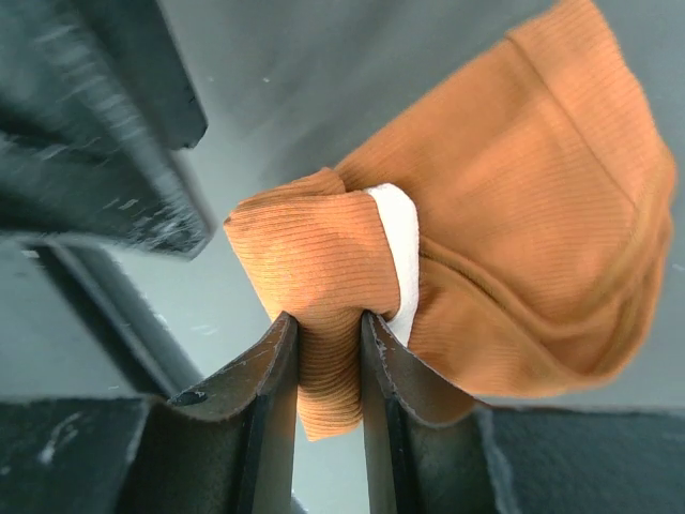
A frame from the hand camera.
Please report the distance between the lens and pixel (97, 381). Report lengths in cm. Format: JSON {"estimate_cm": 21.0}
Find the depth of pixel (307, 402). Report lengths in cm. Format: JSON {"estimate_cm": 13.5}
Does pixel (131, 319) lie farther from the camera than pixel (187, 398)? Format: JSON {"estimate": true}
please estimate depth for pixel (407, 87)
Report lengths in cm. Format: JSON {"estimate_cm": 14.2}
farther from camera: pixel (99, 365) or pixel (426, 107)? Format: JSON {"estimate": "pixel (99, 365)"}
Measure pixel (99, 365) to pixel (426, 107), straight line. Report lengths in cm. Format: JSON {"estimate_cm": 19.4}
